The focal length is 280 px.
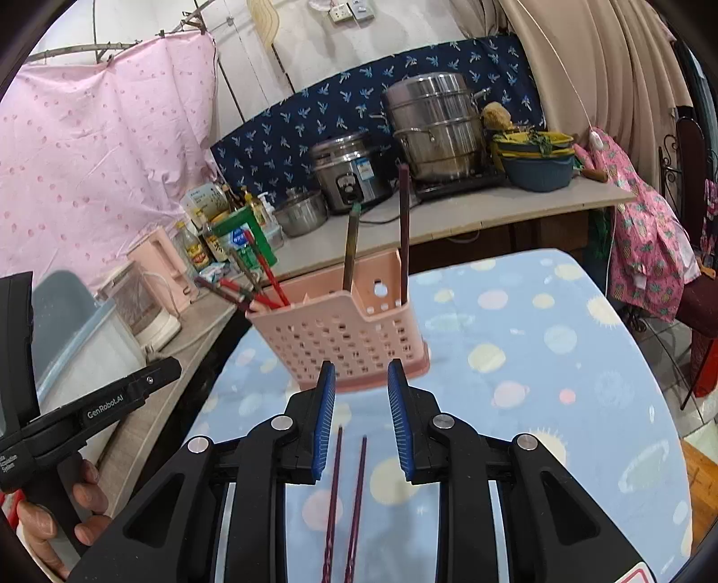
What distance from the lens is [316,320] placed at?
0.961 feet

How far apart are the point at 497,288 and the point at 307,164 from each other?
3.300 feet

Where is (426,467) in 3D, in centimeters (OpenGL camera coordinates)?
(1.8, -4.4, -6.3)

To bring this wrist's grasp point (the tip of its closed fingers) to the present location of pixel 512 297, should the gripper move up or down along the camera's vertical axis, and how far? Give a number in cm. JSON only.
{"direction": "up", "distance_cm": 4.3}

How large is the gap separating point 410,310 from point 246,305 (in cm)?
18.5

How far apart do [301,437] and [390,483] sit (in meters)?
0.216

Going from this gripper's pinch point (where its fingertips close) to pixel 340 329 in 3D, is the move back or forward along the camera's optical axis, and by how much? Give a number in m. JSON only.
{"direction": "forward", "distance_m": 0.171}

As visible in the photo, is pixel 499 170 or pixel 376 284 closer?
pixel 376 284

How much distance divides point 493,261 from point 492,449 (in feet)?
1.526

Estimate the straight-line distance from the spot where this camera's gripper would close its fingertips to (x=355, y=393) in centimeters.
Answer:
23.0

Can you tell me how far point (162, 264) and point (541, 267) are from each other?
2.928ft

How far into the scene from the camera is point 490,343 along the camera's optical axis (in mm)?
328

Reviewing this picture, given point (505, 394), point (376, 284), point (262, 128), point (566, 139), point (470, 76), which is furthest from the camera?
point (262, 128)

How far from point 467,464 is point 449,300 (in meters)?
0.393

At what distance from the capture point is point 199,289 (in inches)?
31.41

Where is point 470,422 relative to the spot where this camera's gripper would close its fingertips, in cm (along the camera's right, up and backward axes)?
(11.3, -8.9, -12.5)

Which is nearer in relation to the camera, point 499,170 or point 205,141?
point 499,170

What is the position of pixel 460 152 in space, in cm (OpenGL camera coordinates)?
(27.5, 41.3, -65.8)

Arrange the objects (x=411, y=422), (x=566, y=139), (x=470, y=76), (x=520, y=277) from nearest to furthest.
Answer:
(x=411, y=422) < (x=520, y=277) < (x=566, y=139) < (x=470, y=76)

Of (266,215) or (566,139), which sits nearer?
(566,139)

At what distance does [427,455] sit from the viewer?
0.067 meters

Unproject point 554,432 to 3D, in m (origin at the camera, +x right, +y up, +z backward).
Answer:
(0.189, -0.128, -0.200)

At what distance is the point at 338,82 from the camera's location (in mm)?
842

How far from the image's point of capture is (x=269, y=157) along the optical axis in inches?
42.42

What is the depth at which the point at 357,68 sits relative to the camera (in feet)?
2.617

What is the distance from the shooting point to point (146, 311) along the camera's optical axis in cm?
65.2

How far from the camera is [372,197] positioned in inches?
34.44
